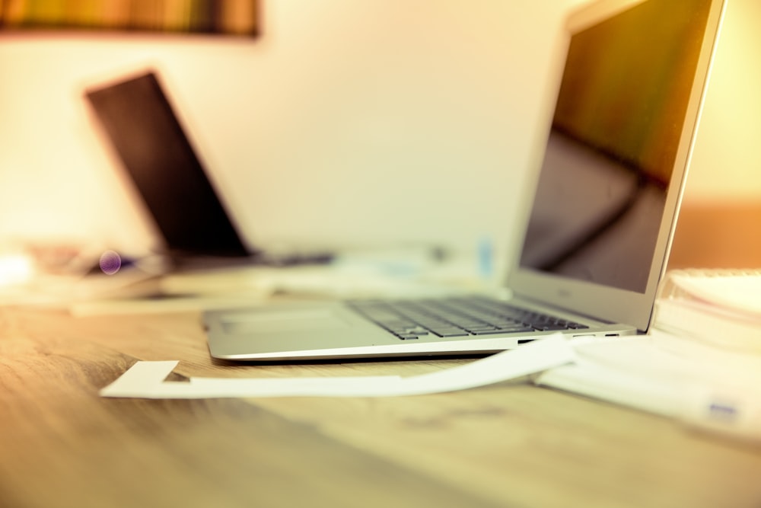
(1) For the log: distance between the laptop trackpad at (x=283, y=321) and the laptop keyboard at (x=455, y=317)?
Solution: Roughly 127 mm.
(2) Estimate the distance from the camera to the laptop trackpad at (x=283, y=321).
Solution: That's 651 mm.
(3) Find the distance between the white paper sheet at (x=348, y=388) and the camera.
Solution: I'd say 485 mm.
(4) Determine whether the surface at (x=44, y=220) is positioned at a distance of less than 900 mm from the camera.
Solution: Nope
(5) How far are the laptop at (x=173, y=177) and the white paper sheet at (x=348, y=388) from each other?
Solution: My estimate is 575 mm.
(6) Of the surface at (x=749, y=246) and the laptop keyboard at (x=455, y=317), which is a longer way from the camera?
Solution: The surface at (x=749, y=246) is farther.
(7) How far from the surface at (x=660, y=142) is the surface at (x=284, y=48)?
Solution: Estimated: 637 mm.
